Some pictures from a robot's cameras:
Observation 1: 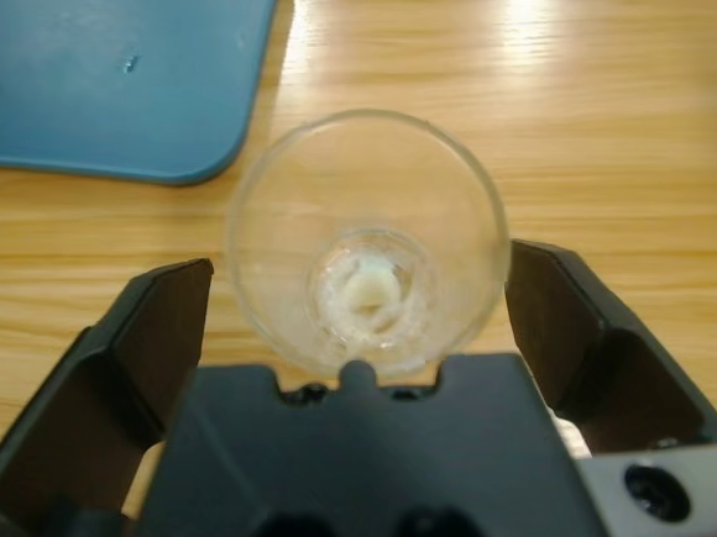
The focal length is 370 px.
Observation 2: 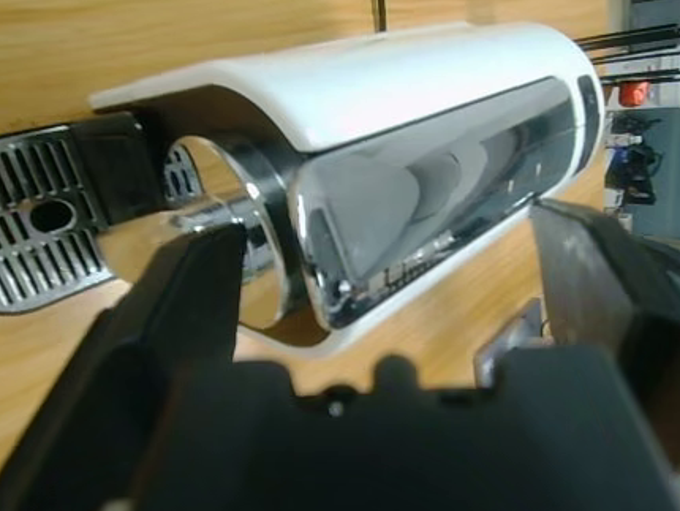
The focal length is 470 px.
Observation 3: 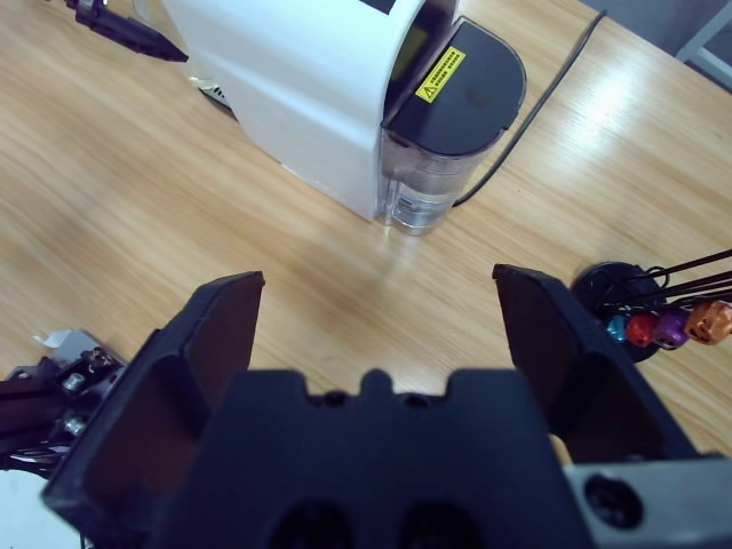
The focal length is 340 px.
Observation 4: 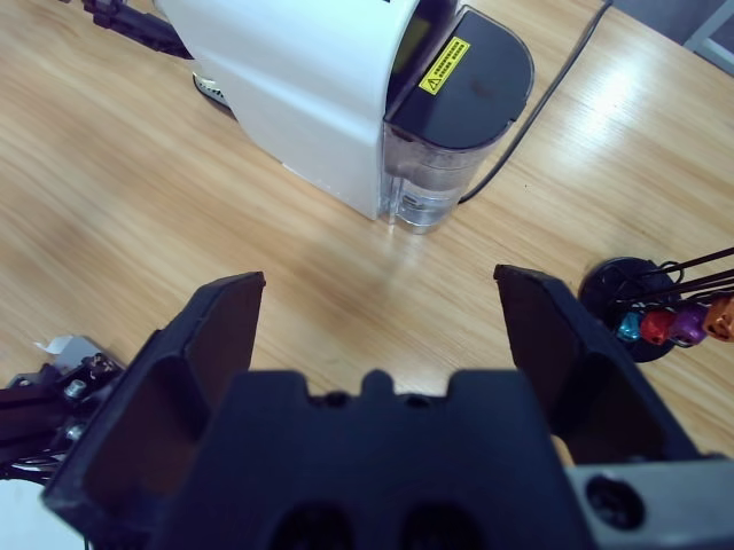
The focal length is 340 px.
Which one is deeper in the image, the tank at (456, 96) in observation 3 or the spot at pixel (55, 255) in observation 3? spot at pixel (55, 255) in observation 3
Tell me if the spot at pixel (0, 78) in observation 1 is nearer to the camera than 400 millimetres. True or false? True.
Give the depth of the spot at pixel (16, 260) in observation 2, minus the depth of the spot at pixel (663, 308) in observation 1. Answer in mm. 76
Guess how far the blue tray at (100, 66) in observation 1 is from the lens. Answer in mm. 217
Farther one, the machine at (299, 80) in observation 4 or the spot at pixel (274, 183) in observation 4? spot at pixel (274, 183) in observation 4
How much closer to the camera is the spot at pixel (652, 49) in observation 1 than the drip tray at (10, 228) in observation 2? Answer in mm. 37
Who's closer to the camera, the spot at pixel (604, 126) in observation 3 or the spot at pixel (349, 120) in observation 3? spot at pixel (349, 120) in observation 3
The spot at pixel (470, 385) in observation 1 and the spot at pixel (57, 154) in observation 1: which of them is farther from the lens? spot at pixel (57, 154) in observation 1
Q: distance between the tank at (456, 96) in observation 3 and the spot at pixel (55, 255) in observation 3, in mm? 443
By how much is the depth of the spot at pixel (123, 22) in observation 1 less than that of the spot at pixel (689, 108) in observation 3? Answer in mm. 196
